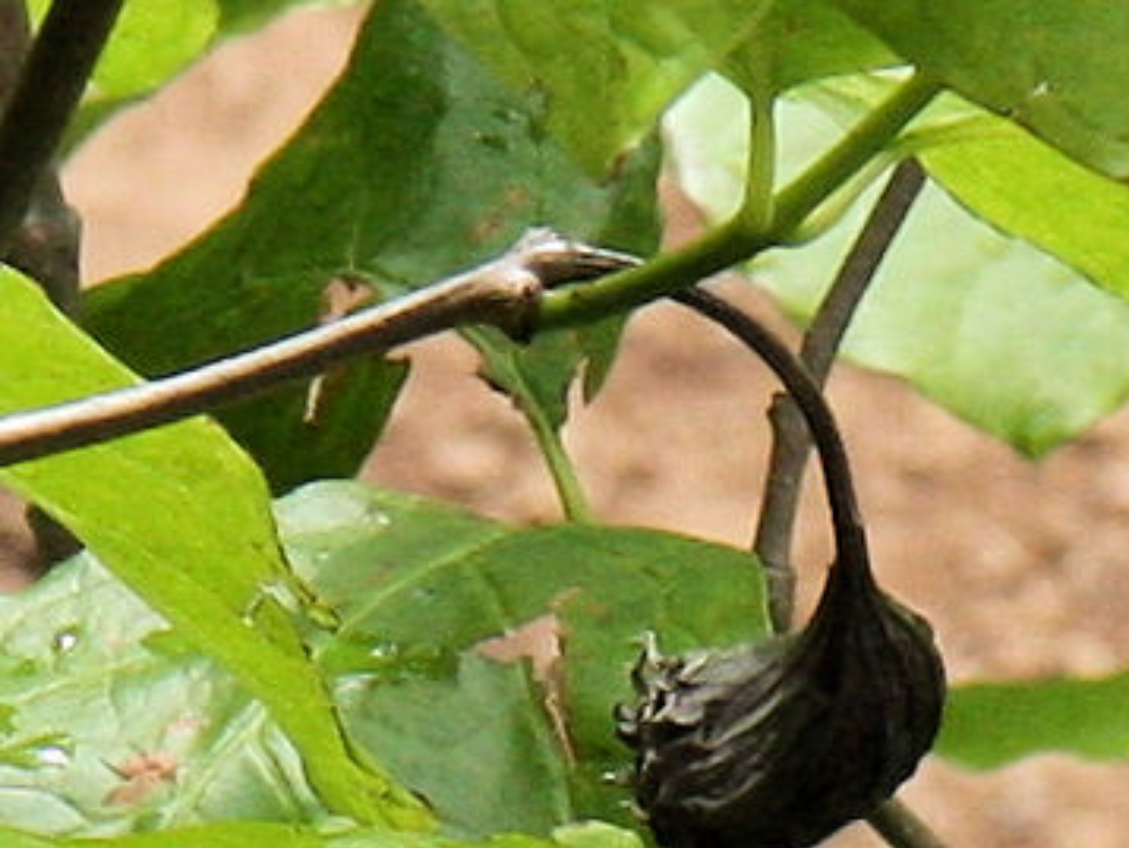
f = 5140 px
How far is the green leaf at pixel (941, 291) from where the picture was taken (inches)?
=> 25.1 in
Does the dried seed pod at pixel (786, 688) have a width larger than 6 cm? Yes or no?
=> no
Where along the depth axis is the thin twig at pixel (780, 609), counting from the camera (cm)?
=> 55.7 cm
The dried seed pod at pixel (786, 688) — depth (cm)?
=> 48.1 cm
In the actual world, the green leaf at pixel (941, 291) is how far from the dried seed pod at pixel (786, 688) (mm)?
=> 164 mm
